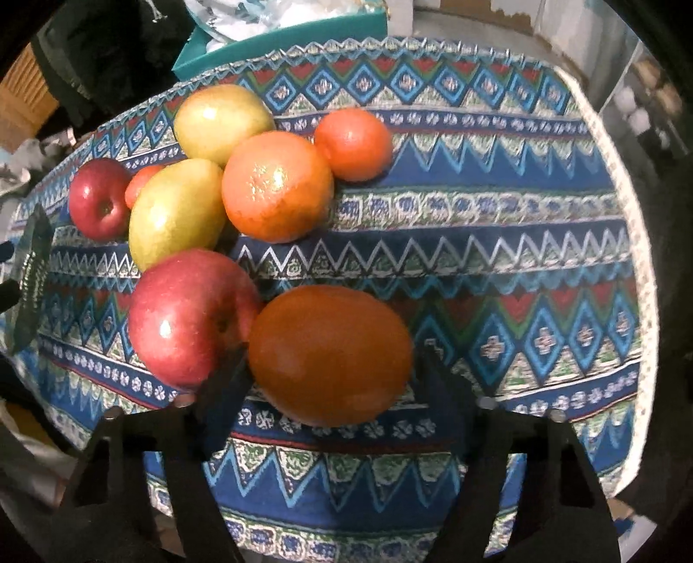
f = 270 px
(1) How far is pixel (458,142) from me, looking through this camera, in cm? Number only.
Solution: 15.8
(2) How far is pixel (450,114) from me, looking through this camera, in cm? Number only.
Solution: 16.3
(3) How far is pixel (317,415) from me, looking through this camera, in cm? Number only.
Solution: 8.8
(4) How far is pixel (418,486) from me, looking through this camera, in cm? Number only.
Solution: 10.6
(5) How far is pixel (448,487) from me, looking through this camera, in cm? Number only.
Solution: 10.2
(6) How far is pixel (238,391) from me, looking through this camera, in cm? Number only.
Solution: 8.7
